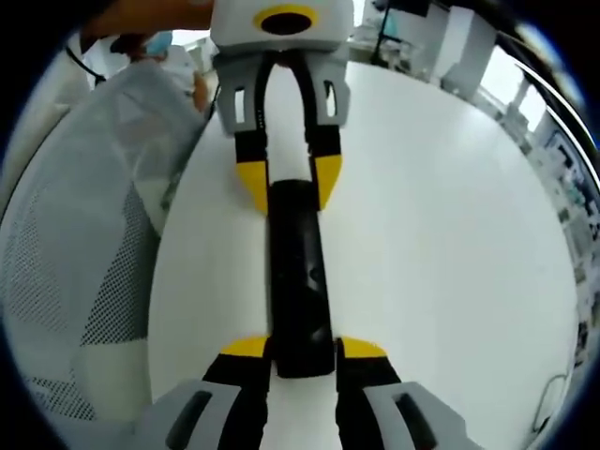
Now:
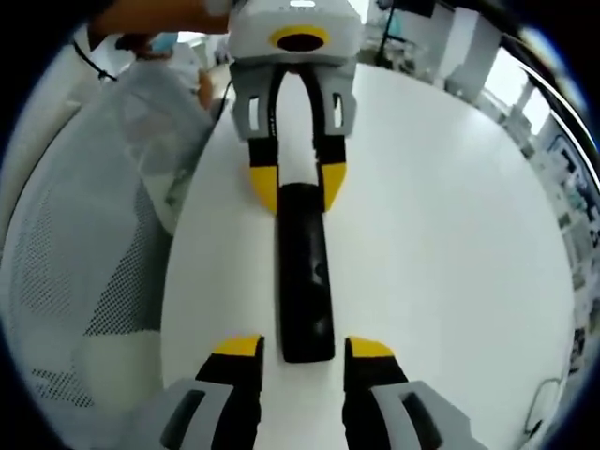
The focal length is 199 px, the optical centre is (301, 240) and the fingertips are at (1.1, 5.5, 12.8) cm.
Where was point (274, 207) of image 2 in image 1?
[264, 207]
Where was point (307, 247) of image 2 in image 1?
[301, 249]
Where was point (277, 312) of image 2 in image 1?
[270, 318]
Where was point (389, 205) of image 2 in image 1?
[387, 203]
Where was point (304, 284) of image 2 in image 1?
[298, 288]
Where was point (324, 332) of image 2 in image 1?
[321, 339]
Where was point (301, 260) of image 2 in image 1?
[294, 262]
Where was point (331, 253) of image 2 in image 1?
[327, 255]
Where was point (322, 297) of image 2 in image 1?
[319, 306]
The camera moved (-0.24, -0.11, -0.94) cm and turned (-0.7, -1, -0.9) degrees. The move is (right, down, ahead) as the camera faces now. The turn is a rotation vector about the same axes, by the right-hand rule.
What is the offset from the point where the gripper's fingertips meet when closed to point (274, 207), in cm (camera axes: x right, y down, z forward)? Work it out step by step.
Same point in image 1: (264, 207)
Lens distortion: small
Without the rotation = (264, 207) rotated by (0.7, 1, 0.9) degrees = (268, 204)
Disparity in x = 268 - 274 = -6 px, too small to triangulate
Depth by eye ≈ 16.5 cm
Right of the camera = (x - centre x) * depth / focal length = (274 - 301) * 16.5 / 199 = -2.2 cm
Down from the camera = (y - centre y) * depth / focal length = (207 - 240) * 16.5 / 199 = -2.7 cm
From the fingertips = (right, down, depth) - fingertips = (-2.2, -2.7, 16.5) - (1.1, 5.5, 12.8) = (-3.3, -8.2, 3.7) cm
Would the fingertips close on that exact spot? no
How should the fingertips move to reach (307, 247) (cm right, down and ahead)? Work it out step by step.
Same point in image 1: (301, 249)
Lens distortion: small
Without the rotation = (301, 249) rotated by (0.7, 1, 0.9) degrees = (304, 247)
Disparity in x = 304 - 307 = -3 px, too small to triangulate
Depth by eye ≈ 14.9 cm
Right of the camera = (x - centre x) * depth / focal length = (307 - 301) * 14.9 / 199 = 0.4 cm
Down from the camera = (y - centre y) * depth / focal length = (247 - 240) * 14.9 / 199 = 0.5 cm
From the fingertips = (right, down, depth) - fingertips = (0.4, 0.5, 14.9) - (1.1, 5.5, 12.8) = (-0.7, -5.0, 2.1) cm
Would the fingertips close on that exact spot? no
